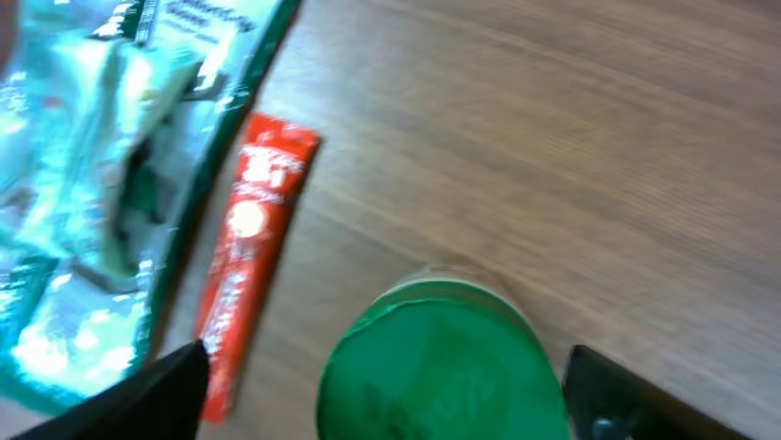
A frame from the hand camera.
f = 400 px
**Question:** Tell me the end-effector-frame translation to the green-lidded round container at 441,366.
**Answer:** right by 1.4 cm; down by 0.3 cm; forward by 0.3 cm

